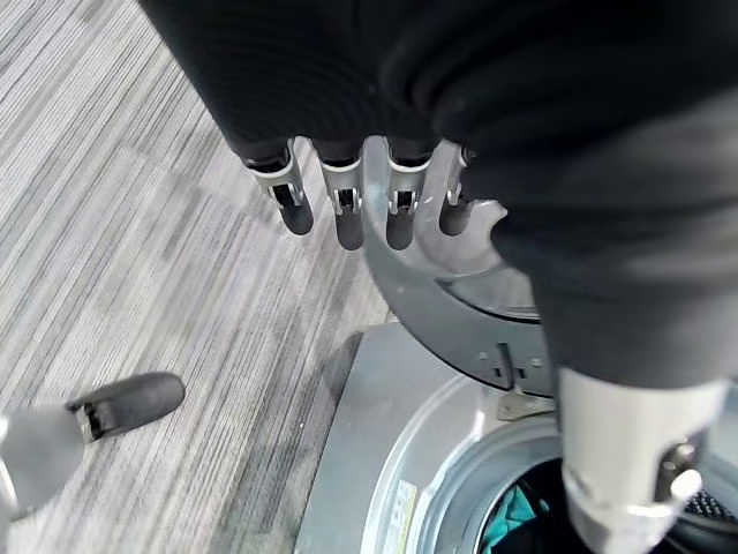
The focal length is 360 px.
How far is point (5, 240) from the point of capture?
42.7 cm

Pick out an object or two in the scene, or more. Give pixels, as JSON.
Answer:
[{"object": "teal cloth", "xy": [521, 514]}]

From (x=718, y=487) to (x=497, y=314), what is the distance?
183 millimetres

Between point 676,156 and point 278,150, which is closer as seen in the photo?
point 676,156

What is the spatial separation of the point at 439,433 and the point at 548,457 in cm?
11.3

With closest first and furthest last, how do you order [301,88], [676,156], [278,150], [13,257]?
1. [676,156]
2. [301,88]
3. [278,150]
4. [13,257]

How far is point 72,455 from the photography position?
1.245ft

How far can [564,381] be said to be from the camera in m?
0.076

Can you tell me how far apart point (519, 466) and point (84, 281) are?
555mm

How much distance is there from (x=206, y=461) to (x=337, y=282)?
0.333 m

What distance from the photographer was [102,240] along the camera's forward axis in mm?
475

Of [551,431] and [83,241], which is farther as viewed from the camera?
[83,241]

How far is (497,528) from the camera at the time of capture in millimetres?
351

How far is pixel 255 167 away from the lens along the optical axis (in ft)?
0.412

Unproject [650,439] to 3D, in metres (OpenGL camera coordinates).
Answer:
(0.051, -0.026, -0.068)

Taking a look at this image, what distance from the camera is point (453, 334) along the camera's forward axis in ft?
1.217

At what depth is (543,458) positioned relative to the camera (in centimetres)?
32.9

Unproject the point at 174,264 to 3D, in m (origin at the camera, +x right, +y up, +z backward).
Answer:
(-0.287, 0.047, -0.509)
